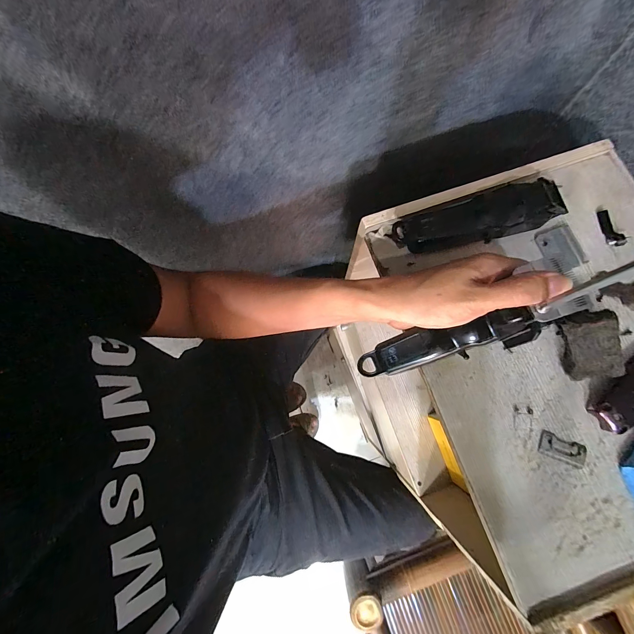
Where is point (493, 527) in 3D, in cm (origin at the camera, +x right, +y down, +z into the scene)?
(15.7, 18.7, 27.4)

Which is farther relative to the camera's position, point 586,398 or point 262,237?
point 262,237

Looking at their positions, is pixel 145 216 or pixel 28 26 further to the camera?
pixel 145 216

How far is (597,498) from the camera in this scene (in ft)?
0.910

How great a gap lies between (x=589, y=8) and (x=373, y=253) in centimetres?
37.2

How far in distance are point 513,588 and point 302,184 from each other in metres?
0.511

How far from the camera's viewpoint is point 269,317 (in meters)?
0.343

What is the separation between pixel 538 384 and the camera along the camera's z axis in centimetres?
30.2

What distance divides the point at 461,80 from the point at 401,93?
0.275 ft

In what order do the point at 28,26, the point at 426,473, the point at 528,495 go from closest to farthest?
the point at 28,26
the point at 528,495
the point at 426,473

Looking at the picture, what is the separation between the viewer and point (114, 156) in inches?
12.20

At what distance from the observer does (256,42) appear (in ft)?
0.855

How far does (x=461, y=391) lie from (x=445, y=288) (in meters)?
0.119

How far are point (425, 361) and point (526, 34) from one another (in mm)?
396

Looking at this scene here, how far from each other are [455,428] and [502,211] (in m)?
0.217

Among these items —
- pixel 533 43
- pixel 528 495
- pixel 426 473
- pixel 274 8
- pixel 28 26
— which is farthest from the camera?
pixel 426 473

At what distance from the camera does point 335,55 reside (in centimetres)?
29.1

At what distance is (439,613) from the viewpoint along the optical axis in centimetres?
79.2

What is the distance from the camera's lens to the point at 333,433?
1.146 m

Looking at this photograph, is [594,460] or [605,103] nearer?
[594,460]

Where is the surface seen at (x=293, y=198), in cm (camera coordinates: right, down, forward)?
(-3.7, -18.7, 48.6)

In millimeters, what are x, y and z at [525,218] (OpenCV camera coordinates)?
(203, -96, 300)

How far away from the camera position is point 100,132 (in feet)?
0.925
